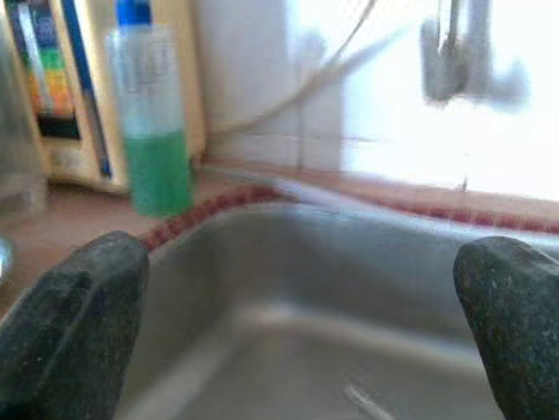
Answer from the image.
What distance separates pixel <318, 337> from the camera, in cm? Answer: 52.4 centimeters
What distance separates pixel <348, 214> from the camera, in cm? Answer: 47.7 centimeters
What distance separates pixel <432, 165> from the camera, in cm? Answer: 51.4 centimeters
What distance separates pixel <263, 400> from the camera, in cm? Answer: 45.9 centimeters
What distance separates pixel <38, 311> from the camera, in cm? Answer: 6.5 centimeters
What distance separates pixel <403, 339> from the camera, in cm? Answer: 49.3 centimeters
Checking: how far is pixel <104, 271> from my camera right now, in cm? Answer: 7.7 centimeters
